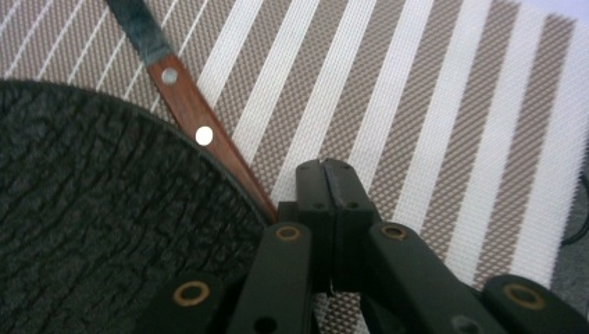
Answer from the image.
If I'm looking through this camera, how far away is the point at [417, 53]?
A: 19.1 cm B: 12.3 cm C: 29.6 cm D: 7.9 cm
B: 12.3 cm
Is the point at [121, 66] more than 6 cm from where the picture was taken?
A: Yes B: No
A: Yes
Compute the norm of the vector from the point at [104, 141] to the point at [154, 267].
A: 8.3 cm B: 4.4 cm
B: 4.4 cm
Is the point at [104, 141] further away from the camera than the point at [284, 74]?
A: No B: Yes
A: No
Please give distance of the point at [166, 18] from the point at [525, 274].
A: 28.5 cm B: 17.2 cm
B: 17.2 cm
